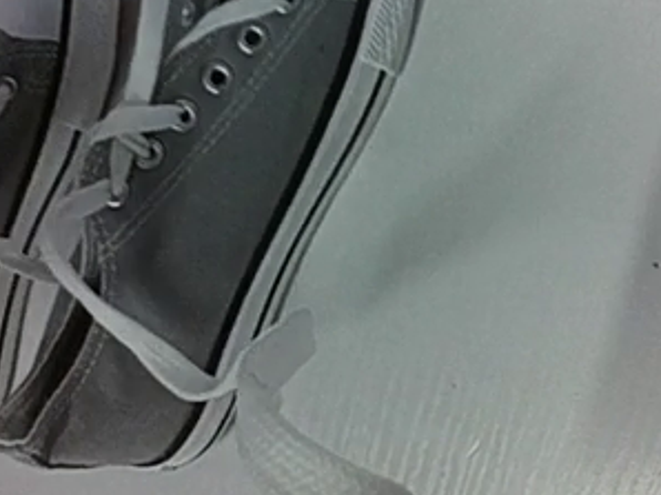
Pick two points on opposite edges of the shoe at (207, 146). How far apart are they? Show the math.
Physical size ~ 7.7 cm
Endpoints: (118, 102), (326, 206)
Apparent size = sqrt((326 - 118)**2 + (206 - 102)**2) = 233 px
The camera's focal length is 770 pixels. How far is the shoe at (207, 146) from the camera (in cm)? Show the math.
Distance from the camera = focal length * physical size / apparent size = 770 * 7.7 / 233 = 25.4 cm
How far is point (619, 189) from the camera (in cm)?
22.2
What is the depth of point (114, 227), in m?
0.228
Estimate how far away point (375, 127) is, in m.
0.261
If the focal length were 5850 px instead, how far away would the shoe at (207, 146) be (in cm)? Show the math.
Distance from the camera = focal length * physical size / apparent size = 5850 * 7.7 / 233 = 193.3 cm
